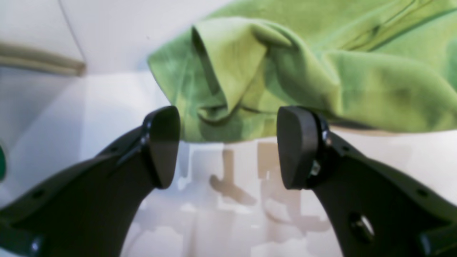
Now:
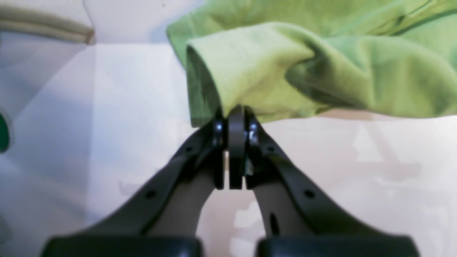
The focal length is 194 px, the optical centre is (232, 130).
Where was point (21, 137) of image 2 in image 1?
[15, 166]
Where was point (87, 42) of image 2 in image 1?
[78, 75]
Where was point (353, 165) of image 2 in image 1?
hidden
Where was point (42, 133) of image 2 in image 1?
[35, 161]
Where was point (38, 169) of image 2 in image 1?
hidden
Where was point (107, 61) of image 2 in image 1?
[96, 91]
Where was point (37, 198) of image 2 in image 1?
hidden
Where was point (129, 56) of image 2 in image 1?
[115, 84]
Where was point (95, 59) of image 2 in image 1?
[85, 89]
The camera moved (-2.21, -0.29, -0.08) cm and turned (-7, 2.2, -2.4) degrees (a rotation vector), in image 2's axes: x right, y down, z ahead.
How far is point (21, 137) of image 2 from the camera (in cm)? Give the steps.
Match in image 1: (15, 166)
Lens distortion: too large to triangulate
Depth ~ 20.3 cm
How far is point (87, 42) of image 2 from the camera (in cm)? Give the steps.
Match in image 1: (78, 75)
Lens distortion: small
Without the rotation = (78, 75) rotated by (7, -2.2, 2.4) degrees = (61, 39)
Shift in x = 61 - 87 = -26 px
Pixels from centre = 61 - 232 = -171 px
Depth = (focal length * move right - pixels from centre * move ahead) / shift = (194 * (-2.21) - (-171) * (-0.08)) / (-26) = (-428.74 - 13.68) / (-26) = -442.42 / (-26) = 17.0 cm
